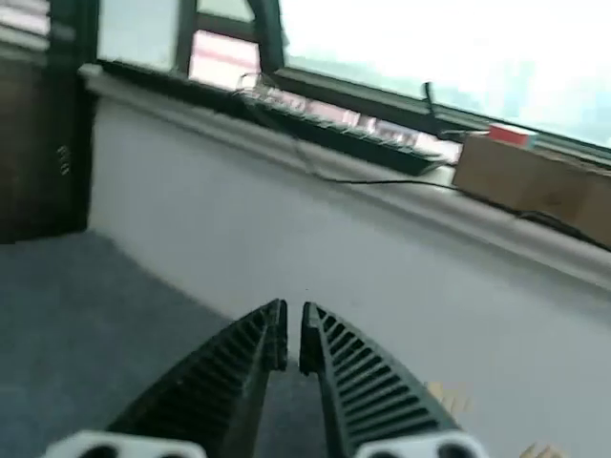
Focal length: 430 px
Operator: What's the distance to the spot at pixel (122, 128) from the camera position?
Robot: 65.1cm
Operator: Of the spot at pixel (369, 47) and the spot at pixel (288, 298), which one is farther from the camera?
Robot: the spot at pixel (369, 47)
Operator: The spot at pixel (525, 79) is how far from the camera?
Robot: 70.9cm
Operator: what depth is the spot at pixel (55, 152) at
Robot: 67.0cm
